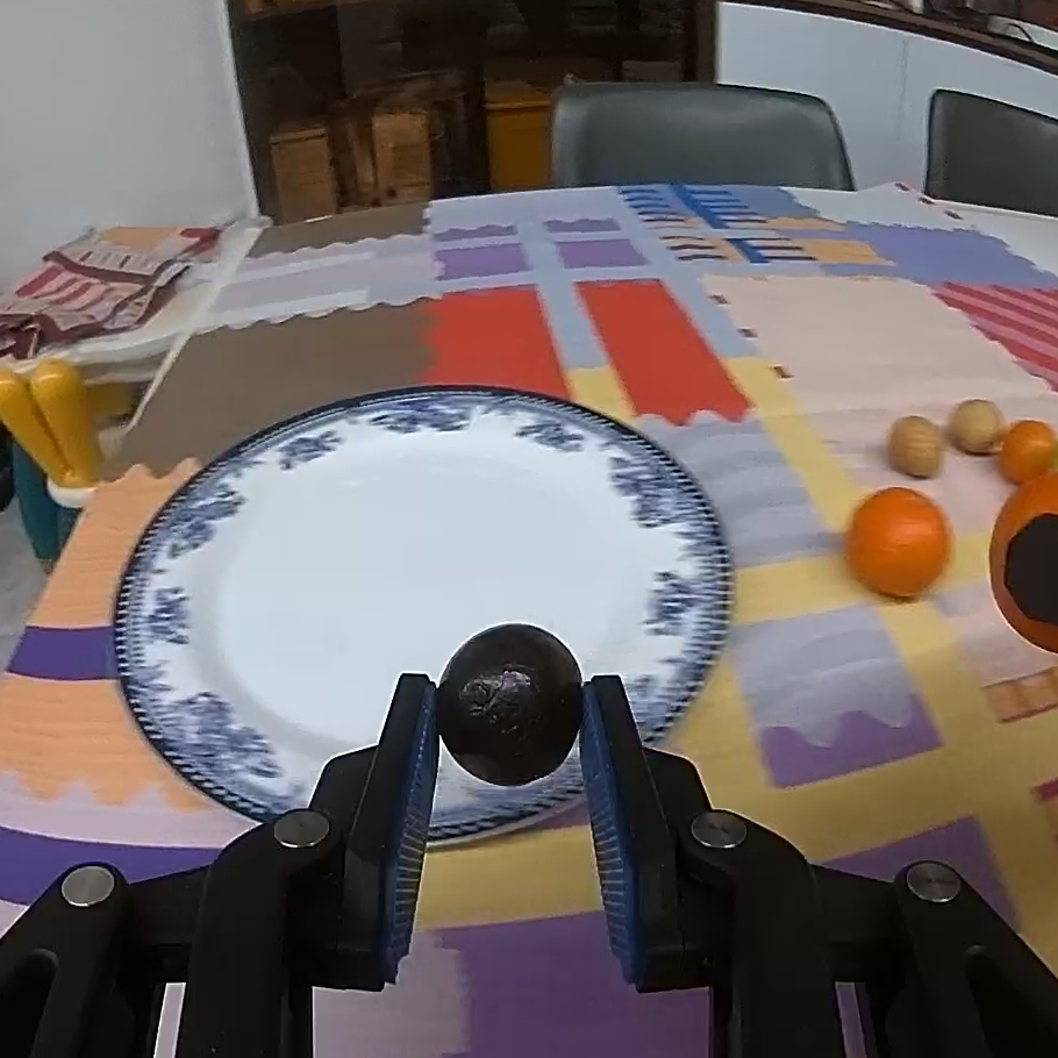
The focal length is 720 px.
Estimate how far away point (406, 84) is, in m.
1.185
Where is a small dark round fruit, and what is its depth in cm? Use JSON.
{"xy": [507, 703], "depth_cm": 11.2}
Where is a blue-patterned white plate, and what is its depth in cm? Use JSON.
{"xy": [307, 560], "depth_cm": 25.9}
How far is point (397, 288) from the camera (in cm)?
47.1
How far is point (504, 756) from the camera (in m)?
0.114
